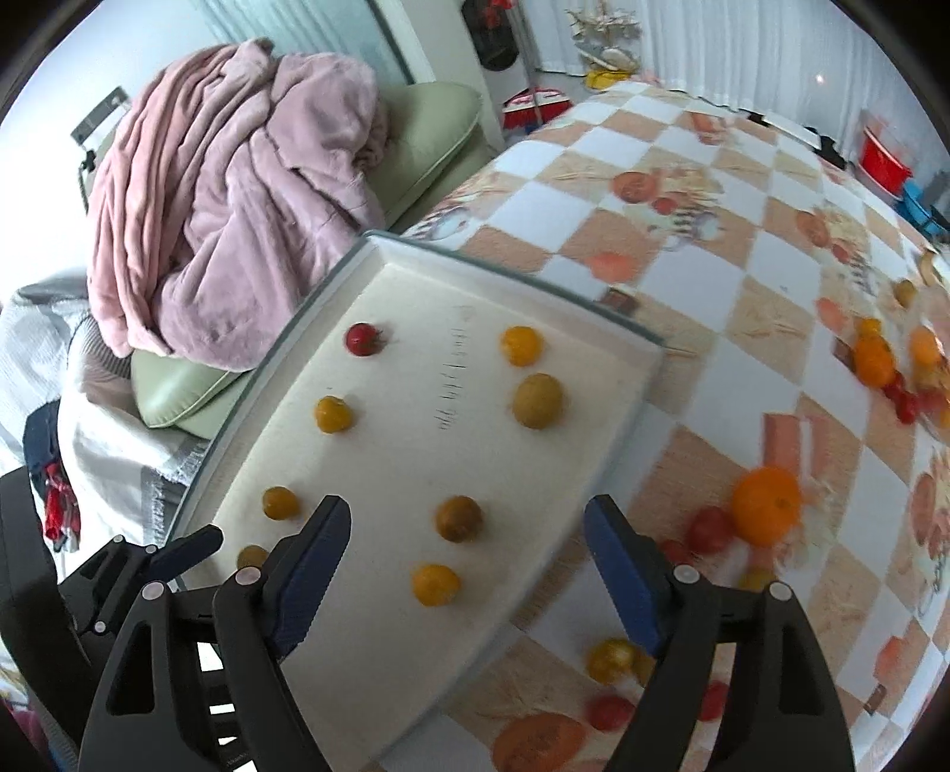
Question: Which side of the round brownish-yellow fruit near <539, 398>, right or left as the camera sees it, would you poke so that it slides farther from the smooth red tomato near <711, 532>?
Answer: right

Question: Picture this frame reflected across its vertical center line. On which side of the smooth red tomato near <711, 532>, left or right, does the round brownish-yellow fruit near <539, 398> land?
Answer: right

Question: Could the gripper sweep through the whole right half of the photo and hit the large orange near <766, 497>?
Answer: yes

